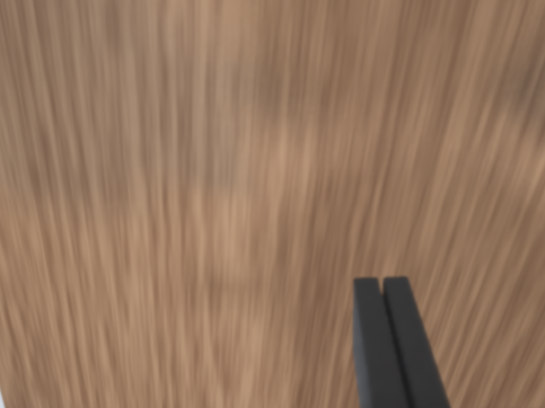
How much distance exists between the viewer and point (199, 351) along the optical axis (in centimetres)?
15.4

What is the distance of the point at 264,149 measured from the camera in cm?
11.8

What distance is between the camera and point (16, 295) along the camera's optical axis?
6.24 inches

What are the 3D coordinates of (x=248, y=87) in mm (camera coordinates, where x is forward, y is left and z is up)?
(112, 6, 29)

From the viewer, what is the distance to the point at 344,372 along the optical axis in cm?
14.7

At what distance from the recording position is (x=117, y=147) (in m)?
0.126

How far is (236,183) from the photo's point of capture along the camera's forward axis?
124 mm

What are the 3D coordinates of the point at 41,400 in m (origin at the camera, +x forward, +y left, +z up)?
(0.182, 0.092, -0.078)

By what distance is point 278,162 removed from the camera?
0.390 ft

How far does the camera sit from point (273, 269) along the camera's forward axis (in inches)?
5.28

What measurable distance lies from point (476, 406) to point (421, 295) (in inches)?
1.88

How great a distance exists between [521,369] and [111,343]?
0.136 m

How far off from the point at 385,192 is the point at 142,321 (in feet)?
0.304

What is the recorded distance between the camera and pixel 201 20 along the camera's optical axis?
0.107 meters

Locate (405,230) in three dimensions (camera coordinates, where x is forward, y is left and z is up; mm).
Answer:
(120, -36, -7)
